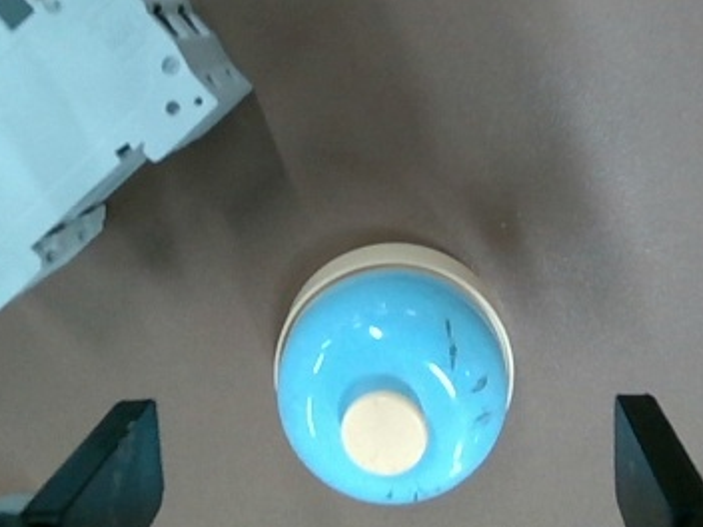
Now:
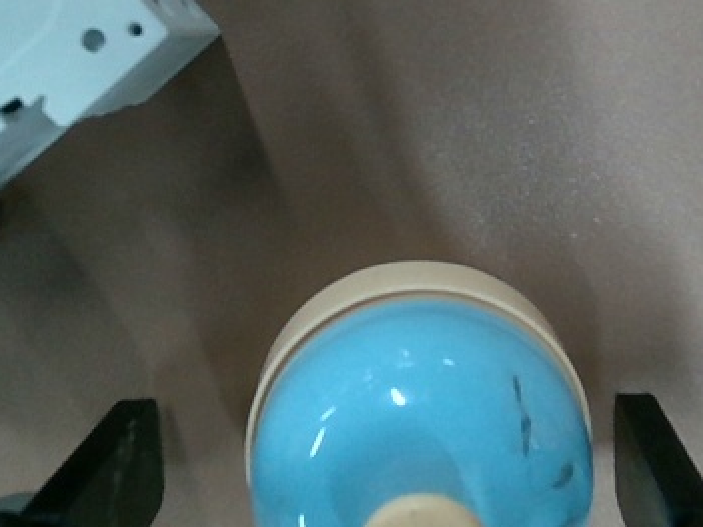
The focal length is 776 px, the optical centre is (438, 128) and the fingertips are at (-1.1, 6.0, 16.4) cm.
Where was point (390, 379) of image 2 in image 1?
[366, 322]
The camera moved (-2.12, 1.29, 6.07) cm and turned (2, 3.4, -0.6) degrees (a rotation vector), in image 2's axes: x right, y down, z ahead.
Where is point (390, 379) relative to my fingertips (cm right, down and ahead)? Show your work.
In image 1: (366, 322)
Lens distortion: small
Without the rotation = (366, 322) rotated by (-2, -3.4, 0.6) degrees = (316, 352)
Disparity in x = 316 - 390 = -74 px
Pixels from centre = 316 - 438 = -122 px
Depth = (focal length * move right - pixels from centre * move ahead) / disparity = (776 * (-2.12) - (-122) * 6.07) / (-74) = (-1645.12 - (-740.54)) / (-74) = -904.58 / (-74) = 12.2 cm
Right of the camera = (x - centre x) * depth / focal length = (390 - 438) * 12.2 / 776 = -0.8 cm
Down from the camera = (y - centre y) * depth / focal length = (379 - 128) * 12.2 / 776 = 3.9 cm
From the fingertips = (right, down, depth) - fingertips = (-0.8, 3.9, 12.2) - (-1.1, 6.0, 16.4) = (0.3, -2.1, -4.2) cm
Would closing now pinch that exact spot? no
